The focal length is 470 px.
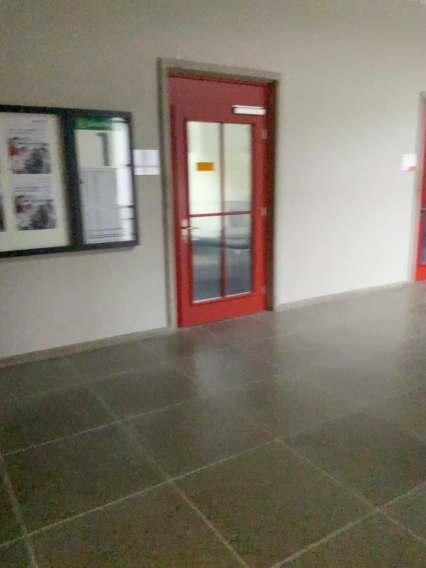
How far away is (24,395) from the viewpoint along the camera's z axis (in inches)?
128

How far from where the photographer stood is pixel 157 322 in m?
4.46

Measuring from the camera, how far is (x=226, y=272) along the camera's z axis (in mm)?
4949

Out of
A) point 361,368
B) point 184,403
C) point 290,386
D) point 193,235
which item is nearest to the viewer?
point 184,403

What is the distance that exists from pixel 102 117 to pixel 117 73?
1.28 feet

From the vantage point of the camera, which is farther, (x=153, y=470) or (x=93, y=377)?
(x=93, y=377)

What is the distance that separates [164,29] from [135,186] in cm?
136

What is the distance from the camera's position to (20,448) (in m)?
2.59

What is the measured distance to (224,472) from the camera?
7.73 feet

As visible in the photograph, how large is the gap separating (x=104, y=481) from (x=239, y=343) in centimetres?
208

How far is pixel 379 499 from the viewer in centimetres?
215

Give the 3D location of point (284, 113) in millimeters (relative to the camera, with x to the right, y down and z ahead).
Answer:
(741, -1695, 4855)

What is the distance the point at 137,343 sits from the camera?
420 centimetres

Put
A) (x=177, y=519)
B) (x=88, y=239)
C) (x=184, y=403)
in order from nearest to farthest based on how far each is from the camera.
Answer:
1. (x=177, y=519)
2. (x=184, y=403)
3. (x=88, y=239)

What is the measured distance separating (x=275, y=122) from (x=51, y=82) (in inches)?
87.5

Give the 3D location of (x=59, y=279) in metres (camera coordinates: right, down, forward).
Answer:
(-1.27, 0.02, 3.94)

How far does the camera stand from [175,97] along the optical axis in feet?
13.9

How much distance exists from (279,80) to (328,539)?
4114 millimetres

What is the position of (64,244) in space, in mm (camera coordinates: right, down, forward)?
(-1221, -278, 3898)

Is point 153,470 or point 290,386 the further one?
point 290,386

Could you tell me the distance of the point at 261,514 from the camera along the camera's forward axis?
2059 millimetres

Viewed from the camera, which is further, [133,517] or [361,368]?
[361,368]

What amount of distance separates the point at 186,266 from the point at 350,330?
168 cm
